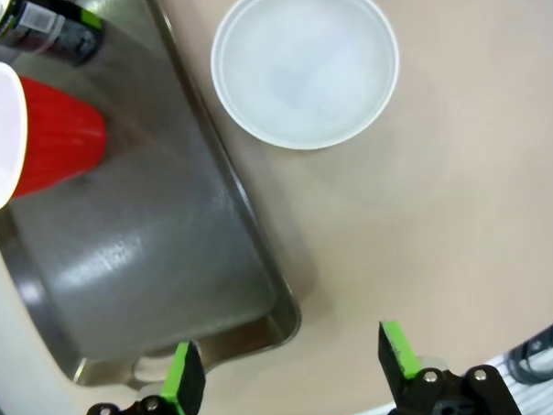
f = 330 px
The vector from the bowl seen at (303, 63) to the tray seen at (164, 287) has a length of 19.8 cm.
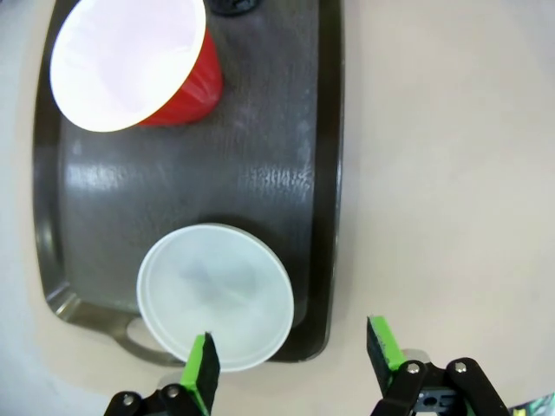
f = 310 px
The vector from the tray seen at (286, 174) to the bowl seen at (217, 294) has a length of 10.6 cm.
